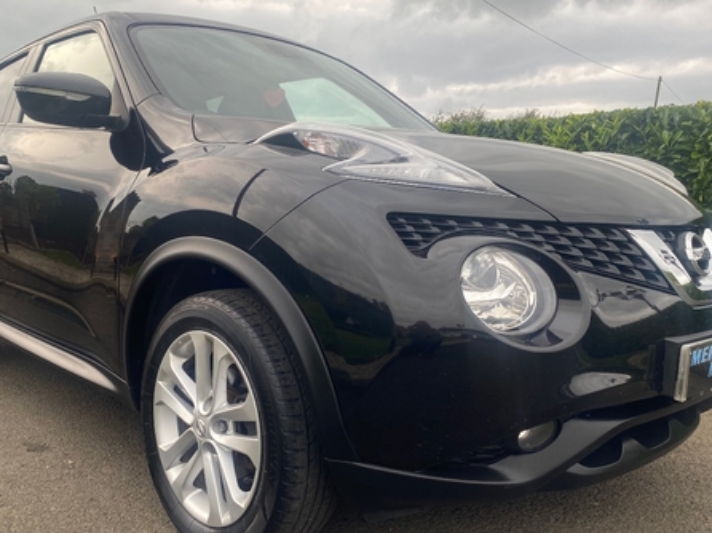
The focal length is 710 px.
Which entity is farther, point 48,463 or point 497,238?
point 48,463

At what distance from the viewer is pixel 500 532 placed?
2225 mm

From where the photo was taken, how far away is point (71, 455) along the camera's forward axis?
8.83 feet

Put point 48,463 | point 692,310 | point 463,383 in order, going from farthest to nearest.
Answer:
point 48,463
point 692,310
point 463,383

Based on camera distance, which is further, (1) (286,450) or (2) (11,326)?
(2) (11,326)

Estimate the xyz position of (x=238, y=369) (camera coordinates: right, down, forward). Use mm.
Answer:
(-321, 281, 1921)

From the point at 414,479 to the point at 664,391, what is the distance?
0.67 m

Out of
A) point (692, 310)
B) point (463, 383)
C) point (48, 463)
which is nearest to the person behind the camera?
point (463, 383)

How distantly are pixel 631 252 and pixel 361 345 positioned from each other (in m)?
0.77

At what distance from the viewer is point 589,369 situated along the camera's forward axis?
1684mm

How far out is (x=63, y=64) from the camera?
3118 mm

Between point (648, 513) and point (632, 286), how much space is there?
100 centimetres

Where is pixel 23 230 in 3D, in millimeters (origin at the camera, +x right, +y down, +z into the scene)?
(-1331, -144, 2781)

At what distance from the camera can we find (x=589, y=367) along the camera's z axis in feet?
5.52

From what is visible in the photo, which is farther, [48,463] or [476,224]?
[48,463]

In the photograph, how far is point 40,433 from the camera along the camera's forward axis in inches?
114

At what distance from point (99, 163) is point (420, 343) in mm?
1451

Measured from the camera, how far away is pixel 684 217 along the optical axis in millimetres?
2132

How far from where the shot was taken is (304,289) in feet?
5.68

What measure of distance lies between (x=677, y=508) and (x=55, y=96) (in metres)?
2.51

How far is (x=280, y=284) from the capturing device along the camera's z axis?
179 cm

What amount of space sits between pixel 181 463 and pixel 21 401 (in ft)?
5.17

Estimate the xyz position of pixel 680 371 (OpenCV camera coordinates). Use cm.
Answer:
(80, 26, 180)
